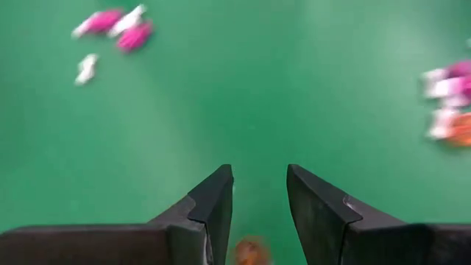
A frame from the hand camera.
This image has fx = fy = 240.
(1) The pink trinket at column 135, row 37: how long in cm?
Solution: I make the pink trinket at column 135, row 37 about 3.9 centimeters.
